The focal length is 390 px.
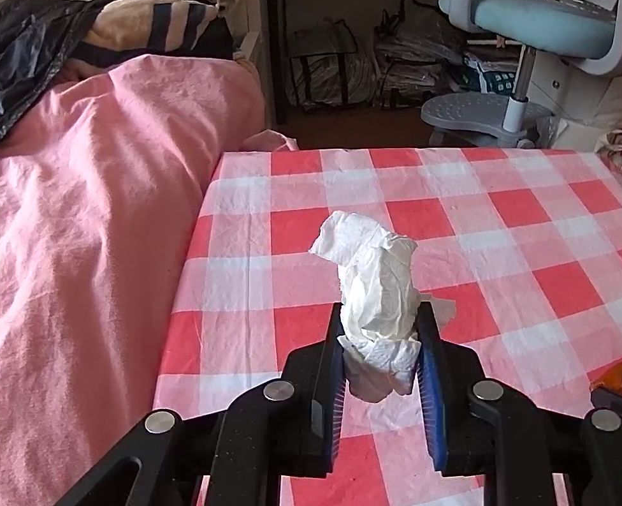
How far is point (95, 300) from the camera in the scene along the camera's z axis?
268 mm

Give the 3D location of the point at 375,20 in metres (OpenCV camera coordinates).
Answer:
(0.230, -0.924, 1.355)

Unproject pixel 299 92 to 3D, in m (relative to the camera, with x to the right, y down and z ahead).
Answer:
(-0.053, -0.552, 1.293)

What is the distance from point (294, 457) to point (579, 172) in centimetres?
48.0

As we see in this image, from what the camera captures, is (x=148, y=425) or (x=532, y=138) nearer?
(x=148, y=425)

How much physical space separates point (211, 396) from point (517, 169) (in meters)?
0.39

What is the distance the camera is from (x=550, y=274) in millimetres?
301

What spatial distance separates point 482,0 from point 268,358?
29.15 inches

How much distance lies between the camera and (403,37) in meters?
1.28

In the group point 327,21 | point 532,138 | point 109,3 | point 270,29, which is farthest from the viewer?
point 327,21

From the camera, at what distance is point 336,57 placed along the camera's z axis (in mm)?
1225

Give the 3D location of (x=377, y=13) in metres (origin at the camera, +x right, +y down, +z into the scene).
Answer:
(0.235, -0.947, 1.336)

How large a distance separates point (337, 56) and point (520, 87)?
66.3 centimetres

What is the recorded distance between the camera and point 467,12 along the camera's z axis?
0.61 meters

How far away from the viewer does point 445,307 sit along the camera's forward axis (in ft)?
0.39

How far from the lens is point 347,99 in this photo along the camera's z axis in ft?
4.36

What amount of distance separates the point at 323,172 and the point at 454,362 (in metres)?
0.34

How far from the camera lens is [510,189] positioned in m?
0.38

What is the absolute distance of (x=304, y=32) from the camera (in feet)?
4.48

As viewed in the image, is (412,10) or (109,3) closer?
(109,3)

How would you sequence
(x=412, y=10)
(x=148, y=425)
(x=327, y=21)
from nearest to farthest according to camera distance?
1. (x=148, y=425)
2. (x=412, y=10)
3. (x=327, y=21)

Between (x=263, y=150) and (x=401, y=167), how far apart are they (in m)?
0.20
